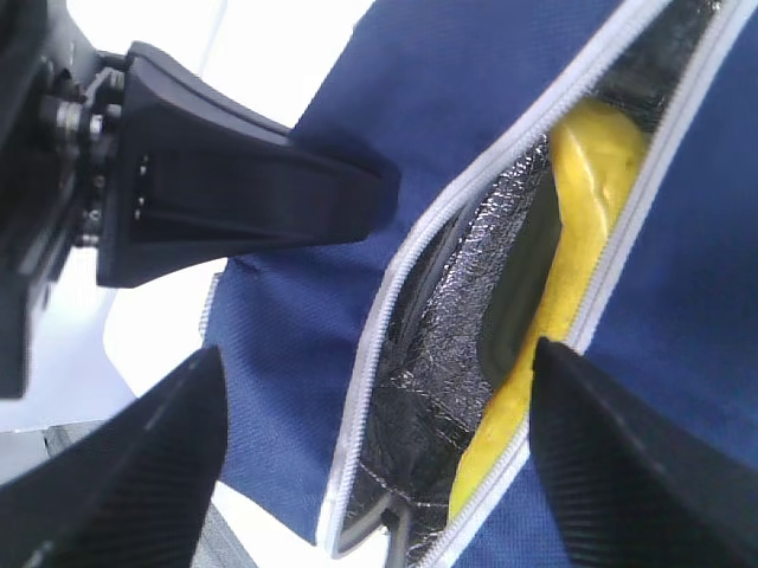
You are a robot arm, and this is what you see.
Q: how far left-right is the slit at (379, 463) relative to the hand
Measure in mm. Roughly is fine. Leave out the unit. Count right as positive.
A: 3
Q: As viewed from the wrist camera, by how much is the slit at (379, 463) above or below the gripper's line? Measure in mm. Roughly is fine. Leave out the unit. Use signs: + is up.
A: -137
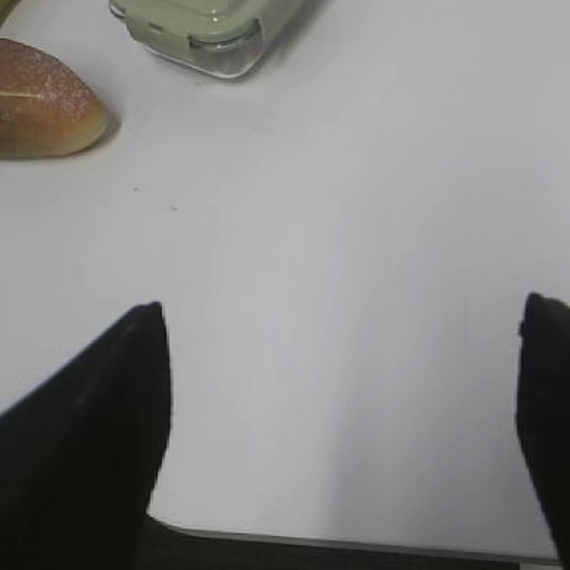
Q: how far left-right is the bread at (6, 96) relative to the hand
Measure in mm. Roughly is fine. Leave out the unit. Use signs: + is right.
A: -177
